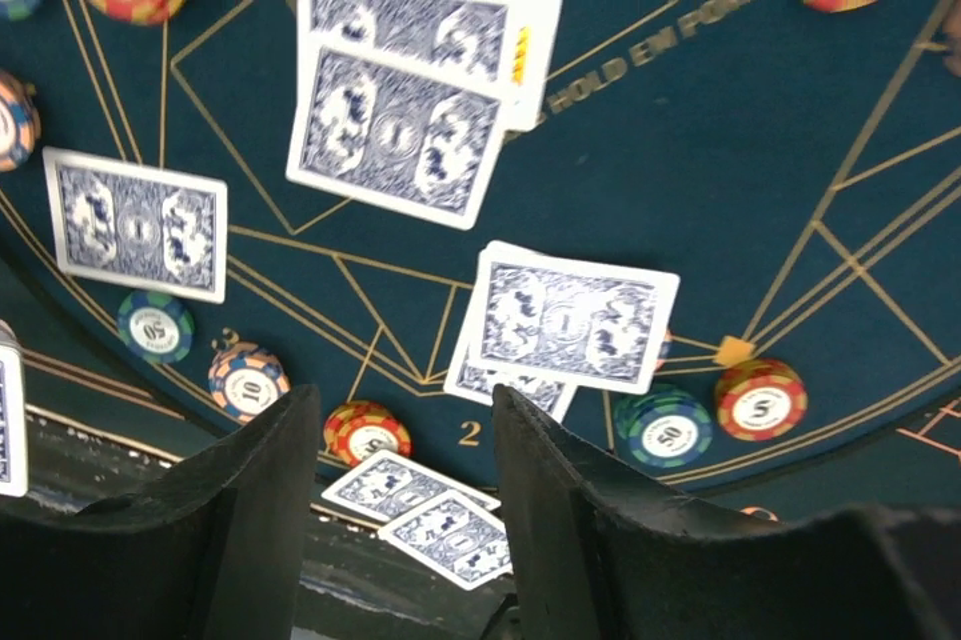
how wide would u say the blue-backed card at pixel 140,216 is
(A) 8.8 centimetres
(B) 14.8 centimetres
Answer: (A) 8.8 centimetres
